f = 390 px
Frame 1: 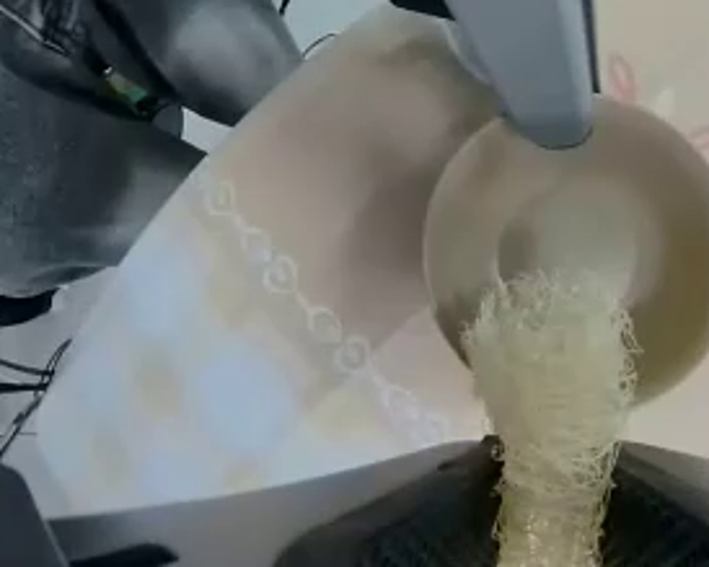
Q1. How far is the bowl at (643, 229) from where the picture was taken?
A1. Close to 5.2 inches.

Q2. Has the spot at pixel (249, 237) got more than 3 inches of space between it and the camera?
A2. Yes.

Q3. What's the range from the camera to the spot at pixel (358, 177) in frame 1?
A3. Roughly 7.6 inches from the viewpoint.

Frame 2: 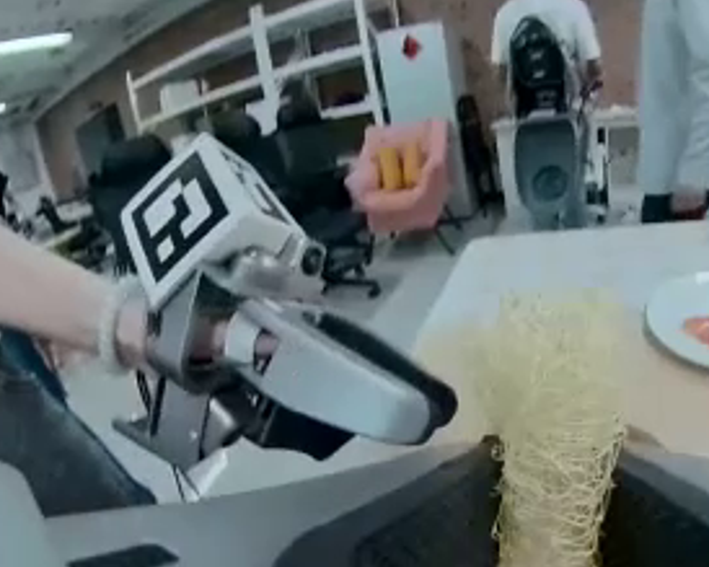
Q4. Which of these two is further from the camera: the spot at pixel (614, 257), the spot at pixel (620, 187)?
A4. The spot at pixel (620, 187) is deeper.

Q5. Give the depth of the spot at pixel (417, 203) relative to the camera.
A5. Close to 97.9 inches.

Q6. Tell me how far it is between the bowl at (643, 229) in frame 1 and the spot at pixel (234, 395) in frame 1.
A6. They're about 8.6 inches apart.

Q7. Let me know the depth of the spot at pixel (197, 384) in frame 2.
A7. The camera is 8.6 inches from the spot at pixel (197, 384) in frame 2.

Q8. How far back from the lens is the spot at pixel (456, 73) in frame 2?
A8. Its depth is about 109.8 inches.

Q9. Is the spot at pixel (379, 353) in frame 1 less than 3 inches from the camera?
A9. No.

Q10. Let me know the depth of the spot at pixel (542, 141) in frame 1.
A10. Somewhere near 4.4 inches.

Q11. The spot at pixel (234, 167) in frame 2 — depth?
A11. I'd estimate 9.0 inches.

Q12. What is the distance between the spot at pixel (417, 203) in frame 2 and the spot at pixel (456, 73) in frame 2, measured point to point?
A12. My estimate is 47.8 inches.

